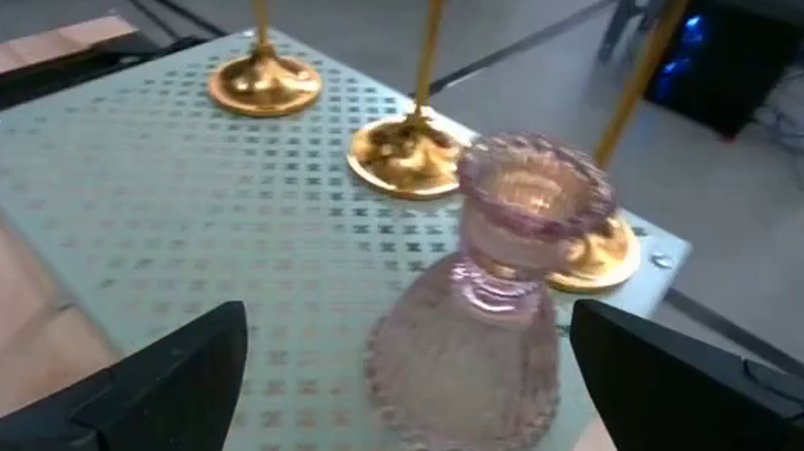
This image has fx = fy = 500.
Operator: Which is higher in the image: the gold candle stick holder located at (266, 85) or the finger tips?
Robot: the gold candle stick holder located at (266, 85)
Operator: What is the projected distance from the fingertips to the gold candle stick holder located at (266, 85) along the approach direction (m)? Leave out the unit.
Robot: 0.210
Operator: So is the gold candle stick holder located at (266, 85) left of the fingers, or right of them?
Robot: left
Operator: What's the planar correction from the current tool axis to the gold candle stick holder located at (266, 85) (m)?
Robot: 0.075 left, 0.041 up
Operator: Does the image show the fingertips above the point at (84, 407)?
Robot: yes
